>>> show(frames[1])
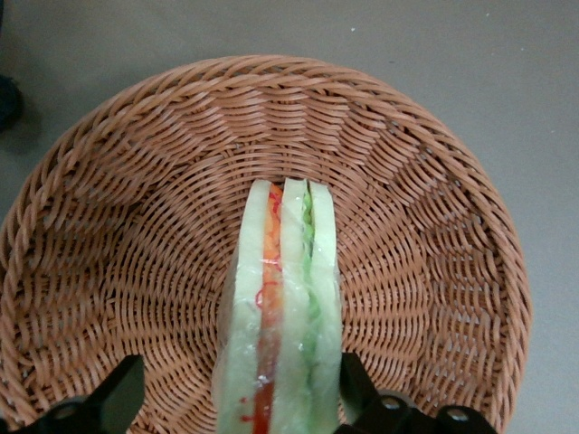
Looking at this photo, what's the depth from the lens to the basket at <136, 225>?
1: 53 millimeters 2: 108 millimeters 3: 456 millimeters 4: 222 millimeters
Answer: 4
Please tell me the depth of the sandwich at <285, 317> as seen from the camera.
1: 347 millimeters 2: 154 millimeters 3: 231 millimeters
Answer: 2
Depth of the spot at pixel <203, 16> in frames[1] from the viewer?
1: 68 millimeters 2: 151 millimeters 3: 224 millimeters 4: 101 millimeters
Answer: 3
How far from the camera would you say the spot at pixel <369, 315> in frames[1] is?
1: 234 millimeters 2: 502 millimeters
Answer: 1
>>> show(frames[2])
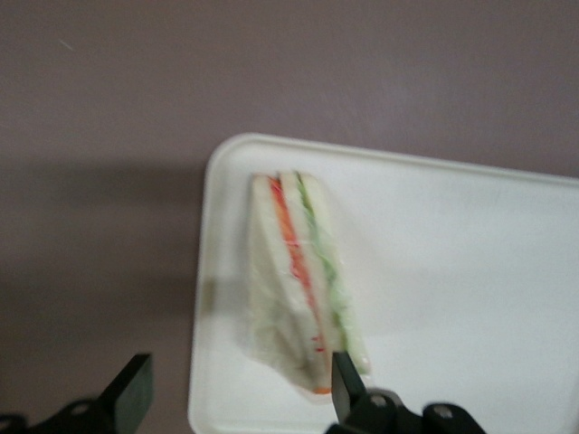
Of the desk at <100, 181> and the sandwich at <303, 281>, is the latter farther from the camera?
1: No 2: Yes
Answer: 1
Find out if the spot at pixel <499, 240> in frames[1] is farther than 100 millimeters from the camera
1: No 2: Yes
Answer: 2
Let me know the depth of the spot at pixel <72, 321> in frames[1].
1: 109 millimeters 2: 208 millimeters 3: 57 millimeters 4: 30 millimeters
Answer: 2
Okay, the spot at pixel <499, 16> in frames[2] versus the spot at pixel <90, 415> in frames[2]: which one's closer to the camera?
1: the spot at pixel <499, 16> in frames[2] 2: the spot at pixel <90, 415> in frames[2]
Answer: 2
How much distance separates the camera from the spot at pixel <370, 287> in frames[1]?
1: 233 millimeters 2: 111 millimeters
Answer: 1
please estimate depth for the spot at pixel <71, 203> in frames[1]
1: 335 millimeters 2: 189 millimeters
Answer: 2
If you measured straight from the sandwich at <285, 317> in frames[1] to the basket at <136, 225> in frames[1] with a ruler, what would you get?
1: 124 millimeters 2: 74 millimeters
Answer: 1
